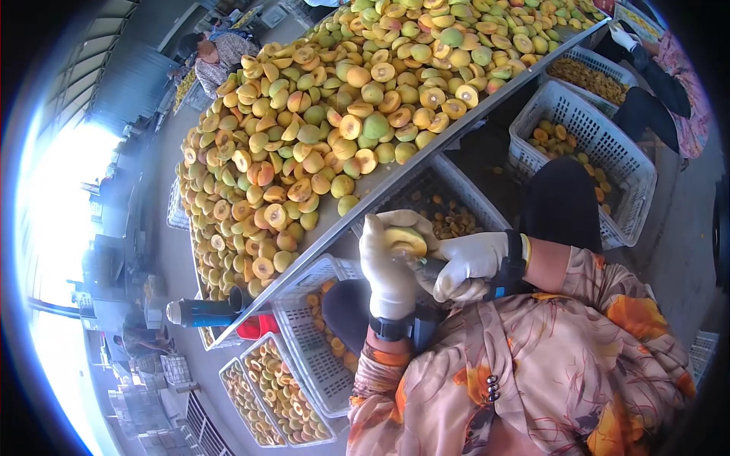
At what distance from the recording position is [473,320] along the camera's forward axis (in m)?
0.299

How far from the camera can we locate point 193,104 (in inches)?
94.66

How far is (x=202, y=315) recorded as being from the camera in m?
0.579

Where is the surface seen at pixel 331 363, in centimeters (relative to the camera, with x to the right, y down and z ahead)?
(-19.0, 54.9, 88.5)

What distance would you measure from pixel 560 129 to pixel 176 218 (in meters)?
2.013

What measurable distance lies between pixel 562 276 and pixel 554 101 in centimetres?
78.0

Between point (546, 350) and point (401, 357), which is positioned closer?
point (546, 350)

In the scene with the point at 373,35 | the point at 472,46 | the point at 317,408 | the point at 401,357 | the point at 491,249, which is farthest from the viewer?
the point at 317,408

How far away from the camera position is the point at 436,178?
90.5cm

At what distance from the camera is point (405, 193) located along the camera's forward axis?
0.949 m

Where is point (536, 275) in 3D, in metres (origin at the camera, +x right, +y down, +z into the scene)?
(0.218, 0.054, 0.260)

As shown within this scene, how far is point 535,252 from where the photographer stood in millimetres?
258

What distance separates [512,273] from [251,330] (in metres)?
1.163

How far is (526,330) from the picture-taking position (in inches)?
8.24

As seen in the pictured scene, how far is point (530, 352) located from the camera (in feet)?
0.587

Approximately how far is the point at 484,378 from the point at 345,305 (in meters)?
0.322

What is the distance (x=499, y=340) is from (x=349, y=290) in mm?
301

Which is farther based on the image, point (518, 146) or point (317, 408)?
point (317, 408)

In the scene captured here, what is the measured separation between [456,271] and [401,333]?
128 millimetres

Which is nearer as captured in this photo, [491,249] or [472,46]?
[491,249]

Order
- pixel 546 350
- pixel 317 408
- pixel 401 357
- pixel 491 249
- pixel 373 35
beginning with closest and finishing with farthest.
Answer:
pixel 546 350, pixel 491 249, pixel 401 357, pixel 373 35, pixel 317 408

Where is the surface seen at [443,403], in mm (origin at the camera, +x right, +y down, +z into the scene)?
(71, 176, 191)

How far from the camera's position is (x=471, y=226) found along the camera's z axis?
0.812 m
